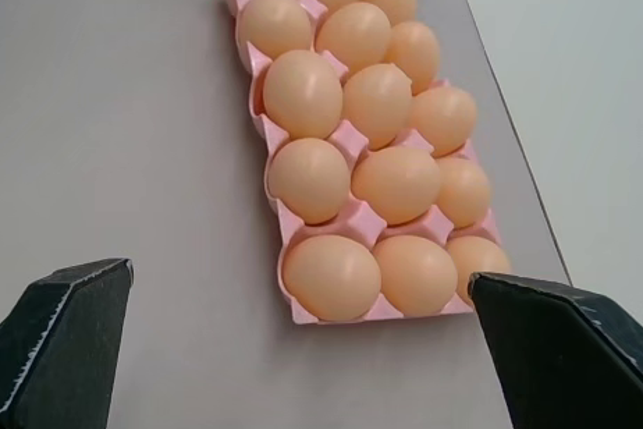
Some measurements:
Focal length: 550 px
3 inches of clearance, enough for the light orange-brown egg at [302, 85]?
yep
